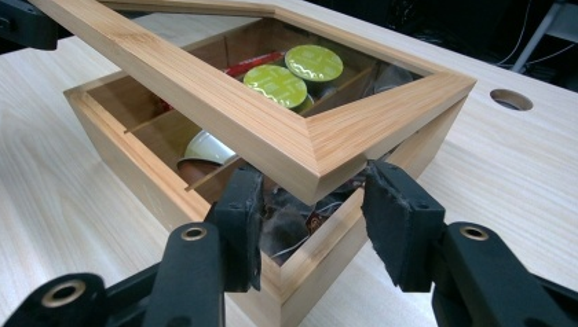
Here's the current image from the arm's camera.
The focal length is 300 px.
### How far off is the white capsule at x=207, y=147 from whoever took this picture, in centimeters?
Depth: 22.0cm.

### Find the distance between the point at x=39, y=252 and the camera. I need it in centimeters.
The depth is 21.2cm.

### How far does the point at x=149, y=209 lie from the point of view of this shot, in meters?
It's roughly 0.234m from the lens.

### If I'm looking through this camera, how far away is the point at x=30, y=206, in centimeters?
It's roughly 23.7cm from the lens.

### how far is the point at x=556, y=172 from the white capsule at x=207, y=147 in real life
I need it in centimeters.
Approximately 33.3cm.

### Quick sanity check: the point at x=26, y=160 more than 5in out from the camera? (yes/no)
Yes.

